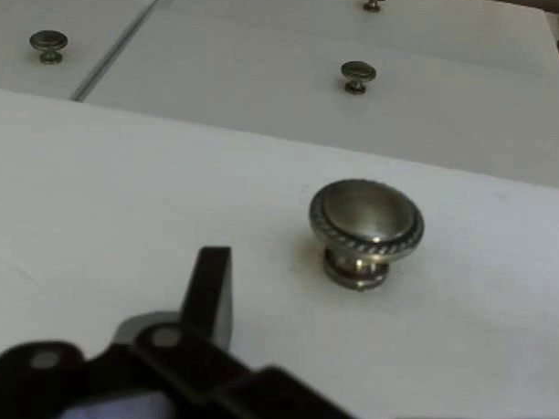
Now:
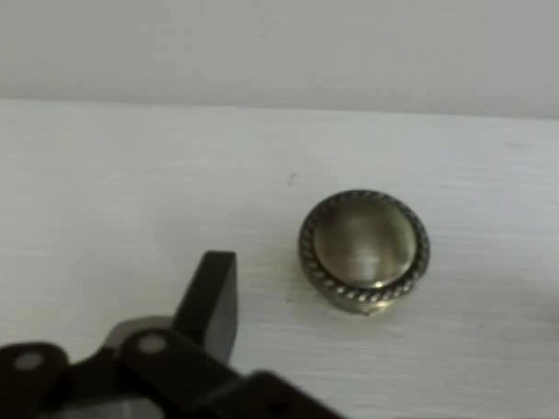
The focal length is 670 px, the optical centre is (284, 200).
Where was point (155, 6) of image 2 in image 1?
hidden
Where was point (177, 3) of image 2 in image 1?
hidden
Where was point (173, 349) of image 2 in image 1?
on the gripper
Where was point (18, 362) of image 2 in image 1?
on the gripper
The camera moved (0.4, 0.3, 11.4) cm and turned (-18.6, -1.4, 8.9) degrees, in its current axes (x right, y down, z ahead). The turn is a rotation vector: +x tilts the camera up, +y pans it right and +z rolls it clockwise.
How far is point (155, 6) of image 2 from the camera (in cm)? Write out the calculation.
In image 1: hidden, so can't triangulate
Depth by eye ≈ 24.7 cm
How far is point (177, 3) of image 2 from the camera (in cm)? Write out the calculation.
In image 1: hidden, so can't triangulate
Depth by eye ≈ 24.8 cm
